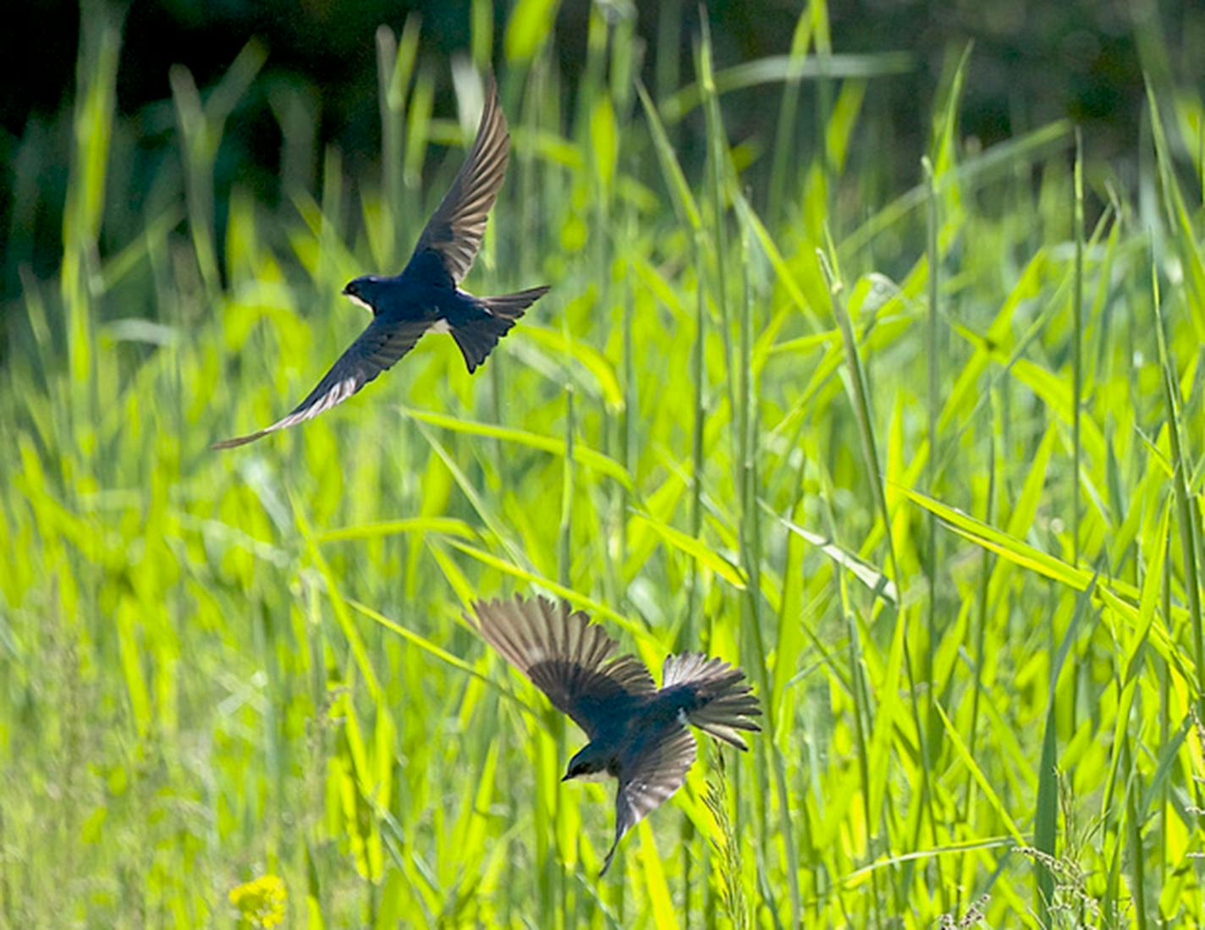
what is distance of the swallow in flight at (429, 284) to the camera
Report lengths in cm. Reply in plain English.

Looking through the camera, the swallow in flight at (429, 284) is about 139 cm away.

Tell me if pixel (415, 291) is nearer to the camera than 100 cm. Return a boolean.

false

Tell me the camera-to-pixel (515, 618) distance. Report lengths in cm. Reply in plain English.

Relative to the camera, pixel (515, 618) sits at a depth of 139 cm.

